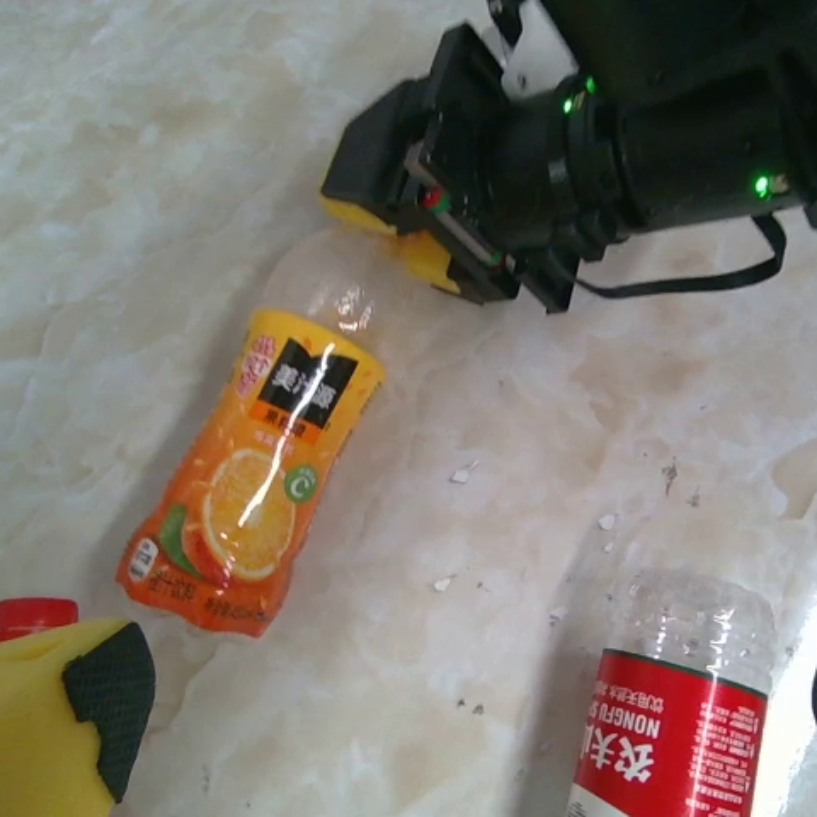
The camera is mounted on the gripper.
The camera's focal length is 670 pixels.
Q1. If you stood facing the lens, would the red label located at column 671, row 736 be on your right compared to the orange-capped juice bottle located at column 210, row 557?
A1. no

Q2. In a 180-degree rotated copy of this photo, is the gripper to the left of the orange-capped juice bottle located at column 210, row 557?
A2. yes

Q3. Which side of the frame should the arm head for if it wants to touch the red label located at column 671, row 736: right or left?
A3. right

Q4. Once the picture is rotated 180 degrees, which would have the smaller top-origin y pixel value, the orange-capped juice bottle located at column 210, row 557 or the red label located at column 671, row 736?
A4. the red label

